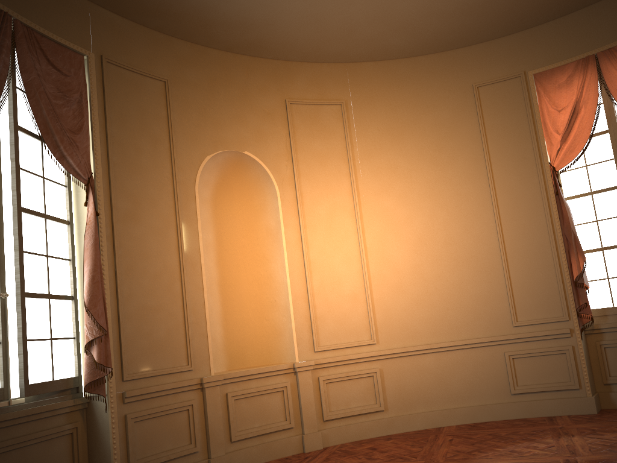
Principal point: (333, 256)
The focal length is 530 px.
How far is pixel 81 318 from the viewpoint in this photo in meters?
4.36

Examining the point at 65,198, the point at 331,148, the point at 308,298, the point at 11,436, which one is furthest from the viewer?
the point at 331,148

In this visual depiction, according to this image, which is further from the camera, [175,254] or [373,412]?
[373,412]

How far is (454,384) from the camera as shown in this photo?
5.86 m

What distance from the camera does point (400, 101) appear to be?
20.7 feet

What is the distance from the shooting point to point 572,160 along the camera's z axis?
18.9ft

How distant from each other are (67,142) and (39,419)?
2.11 meters

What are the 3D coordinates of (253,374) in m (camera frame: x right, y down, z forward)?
(-0.78, 1.16, 5.23)

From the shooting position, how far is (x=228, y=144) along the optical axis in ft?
18.3

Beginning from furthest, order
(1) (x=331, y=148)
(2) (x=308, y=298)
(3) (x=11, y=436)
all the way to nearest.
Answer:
(1) (x=331, y=148) → (2) (x=308, y=298) → (3) (x=11, y=436)

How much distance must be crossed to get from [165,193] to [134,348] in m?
1.46

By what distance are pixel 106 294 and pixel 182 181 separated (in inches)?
54.2

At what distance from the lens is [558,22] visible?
5.91 m

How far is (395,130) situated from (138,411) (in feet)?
13.3

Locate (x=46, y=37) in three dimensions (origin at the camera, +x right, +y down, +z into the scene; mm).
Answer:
(-2275, -1734, 4243)

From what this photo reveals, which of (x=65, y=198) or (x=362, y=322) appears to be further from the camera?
(x=362, y=322)

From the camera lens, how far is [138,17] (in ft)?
16.4

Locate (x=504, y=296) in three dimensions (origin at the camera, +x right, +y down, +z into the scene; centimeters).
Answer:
(189, 44, 590)

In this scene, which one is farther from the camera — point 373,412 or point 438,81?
point 438,81

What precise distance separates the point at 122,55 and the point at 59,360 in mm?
2757

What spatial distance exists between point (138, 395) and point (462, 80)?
485cm

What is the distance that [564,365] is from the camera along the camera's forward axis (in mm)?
5646

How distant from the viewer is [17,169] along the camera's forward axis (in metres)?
3.86
